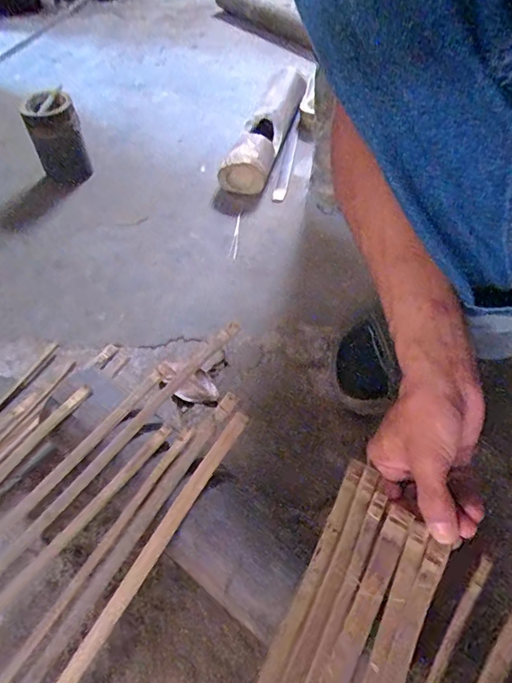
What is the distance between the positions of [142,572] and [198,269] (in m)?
0.385

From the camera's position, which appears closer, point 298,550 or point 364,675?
point 364,675

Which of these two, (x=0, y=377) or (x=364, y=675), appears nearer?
(x=364, y=675)

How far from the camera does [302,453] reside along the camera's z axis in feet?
1.439

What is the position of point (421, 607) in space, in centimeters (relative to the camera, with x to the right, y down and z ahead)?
(10.3, 16.5, 28.7)

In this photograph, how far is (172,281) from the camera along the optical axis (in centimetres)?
59.7

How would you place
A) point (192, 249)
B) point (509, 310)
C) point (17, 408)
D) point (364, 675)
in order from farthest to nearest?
point (192, 249) → point (17, 408) → point (509, 310) → point (364, 675)

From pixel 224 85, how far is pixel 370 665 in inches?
36.97

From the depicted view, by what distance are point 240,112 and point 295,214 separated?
0.292 meters

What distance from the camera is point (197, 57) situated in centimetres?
100.8

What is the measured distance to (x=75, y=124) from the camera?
0.701 metres

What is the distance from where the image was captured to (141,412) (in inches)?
15.37

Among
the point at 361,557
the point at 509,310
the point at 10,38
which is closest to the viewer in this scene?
the point at 361,557

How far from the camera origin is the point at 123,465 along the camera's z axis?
1.205ft

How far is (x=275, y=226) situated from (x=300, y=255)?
0.072 metres

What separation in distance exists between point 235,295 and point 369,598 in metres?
0.374

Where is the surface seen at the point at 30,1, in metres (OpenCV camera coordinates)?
(-0.569, -0.857, 1.167)

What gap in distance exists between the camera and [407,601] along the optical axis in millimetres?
291

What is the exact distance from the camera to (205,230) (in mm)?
656

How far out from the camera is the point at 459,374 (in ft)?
1.051

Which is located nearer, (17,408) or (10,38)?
(17,408)

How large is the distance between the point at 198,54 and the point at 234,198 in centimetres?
54.2

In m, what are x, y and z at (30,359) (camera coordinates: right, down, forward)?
(-0.254, 0.020, 0.522)
